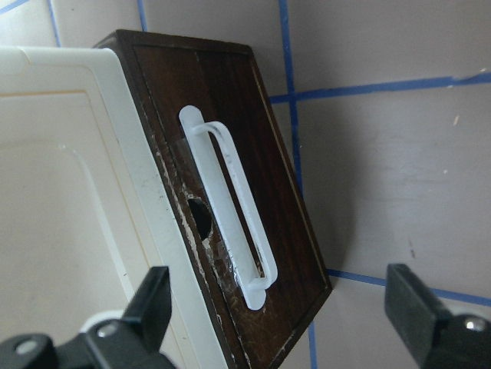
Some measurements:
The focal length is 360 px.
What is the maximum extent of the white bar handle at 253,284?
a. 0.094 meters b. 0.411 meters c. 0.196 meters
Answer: c.
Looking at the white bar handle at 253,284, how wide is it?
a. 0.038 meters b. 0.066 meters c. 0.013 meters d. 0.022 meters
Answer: a.
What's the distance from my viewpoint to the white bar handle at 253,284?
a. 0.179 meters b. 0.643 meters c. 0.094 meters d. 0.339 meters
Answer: d.
